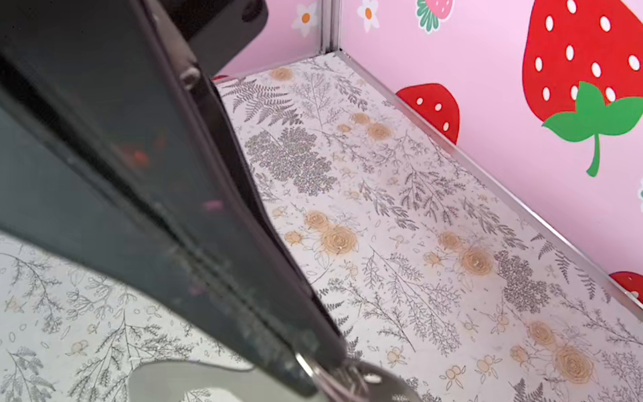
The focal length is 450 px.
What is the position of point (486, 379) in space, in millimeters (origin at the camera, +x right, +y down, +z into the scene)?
(170, 170, 442)

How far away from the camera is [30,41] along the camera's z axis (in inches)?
2.64

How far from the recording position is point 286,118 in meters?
0.725

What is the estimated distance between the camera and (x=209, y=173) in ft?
0.239

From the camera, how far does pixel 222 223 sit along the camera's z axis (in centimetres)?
7.4

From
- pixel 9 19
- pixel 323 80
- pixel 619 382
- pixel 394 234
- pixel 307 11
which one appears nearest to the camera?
pixel 9 19

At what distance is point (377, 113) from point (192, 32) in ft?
2.120

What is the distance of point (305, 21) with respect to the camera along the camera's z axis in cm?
87.2

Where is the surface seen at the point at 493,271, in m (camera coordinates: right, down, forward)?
(0.212, 0.081, 0.529)

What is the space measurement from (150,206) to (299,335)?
0.031m

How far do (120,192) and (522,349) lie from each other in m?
0.486

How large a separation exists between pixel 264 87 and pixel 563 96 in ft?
1.550

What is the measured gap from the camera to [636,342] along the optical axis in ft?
1.534

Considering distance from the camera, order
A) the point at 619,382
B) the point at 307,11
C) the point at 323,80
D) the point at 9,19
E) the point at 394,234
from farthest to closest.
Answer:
the point at 307,11 > the point at 323,80 > the point at 394,234 > the point at 619,382 > the point at 9,19

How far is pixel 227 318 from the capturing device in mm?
75

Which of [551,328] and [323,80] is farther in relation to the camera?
[323,80]

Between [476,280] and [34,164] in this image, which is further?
[476,280]

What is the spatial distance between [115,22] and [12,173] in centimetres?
2.5

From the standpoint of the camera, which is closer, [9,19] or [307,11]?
[9,19]

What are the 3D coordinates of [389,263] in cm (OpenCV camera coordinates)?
(8.4, 7.1, 53.6)

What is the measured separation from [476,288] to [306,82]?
17.89 inches

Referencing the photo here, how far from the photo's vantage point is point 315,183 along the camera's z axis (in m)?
0.627

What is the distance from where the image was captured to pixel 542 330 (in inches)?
18.80
